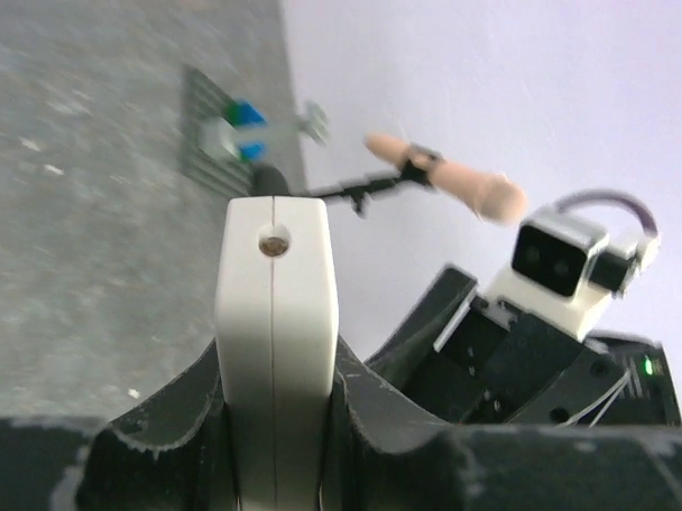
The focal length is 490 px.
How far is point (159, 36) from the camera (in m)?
0.50
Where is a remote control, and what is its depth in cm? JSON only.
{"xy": [274, 294], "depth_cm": 8.0}
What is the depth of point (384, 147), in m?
0.63
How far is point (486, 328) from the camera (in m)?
0.30
